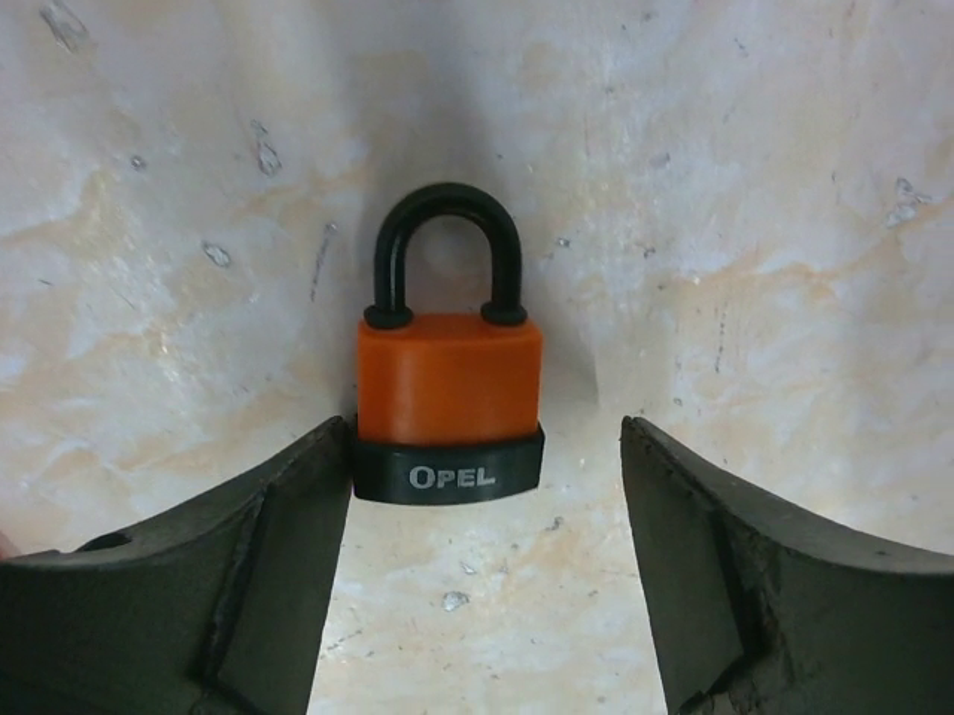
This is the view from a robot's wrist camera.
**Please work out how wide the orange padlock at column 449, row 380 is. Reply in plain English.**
0.041 meters

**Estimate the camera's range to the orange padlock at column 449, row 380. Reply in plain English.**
Close to 0.128 meters.

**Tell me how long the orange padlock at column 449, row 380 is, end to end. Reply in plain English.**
I make the orange padlock at column 449, row 380 about 0.071 meters.

